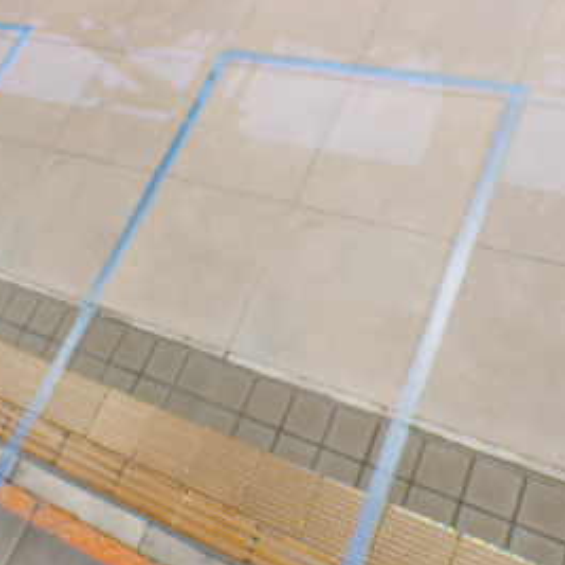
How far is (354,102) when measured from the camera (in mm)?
6694

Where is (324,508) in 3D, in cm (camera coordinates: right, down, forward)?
(28, 165, 506)

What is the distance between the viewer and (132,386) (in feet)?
19.2

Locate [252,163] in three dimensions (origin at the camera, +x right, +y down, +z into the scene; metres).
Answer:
(-0.32, -1.17, 6.63)

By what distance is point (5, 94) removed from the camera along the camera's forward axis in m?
7.98

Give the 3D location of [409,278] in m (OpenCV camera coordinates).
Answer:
(1.01, -0.04, 5.73)

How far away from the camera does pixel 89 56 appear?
26.0 feet

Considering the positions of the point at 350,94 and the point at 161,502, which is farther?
the point at 350,94

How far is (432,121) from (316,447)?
3.16 meters

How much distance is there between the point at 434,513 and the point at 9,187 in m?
5.41

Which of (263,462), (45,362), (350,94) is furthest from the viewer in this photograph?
(350,94)

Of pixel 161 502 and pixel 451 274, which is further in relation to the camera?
pixel 451 274

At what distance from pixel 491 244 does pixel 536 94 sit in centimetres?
158

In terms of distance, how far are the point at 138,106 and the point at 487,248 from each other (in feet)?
13.1

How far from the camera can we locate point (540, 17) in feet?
21.8

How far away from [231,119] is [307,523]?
13.1 feet

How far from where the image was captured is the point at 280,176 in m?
6.49

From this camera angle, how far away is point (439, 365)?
5355mm

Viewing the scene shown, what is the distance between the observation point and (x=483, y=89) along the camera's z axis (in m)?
6.42

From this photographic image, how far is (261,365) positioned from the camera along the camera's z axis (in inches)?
224

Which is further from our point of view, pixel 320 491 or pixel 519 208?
pixel 519 208

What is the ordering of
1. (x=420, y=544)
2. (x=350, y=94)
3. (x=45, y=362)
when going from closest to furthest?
1. (x=420, y=544)
2. (x=45, y=362)
3. (x=350, y=94)

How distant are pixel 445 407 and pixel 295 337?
1.29 meters
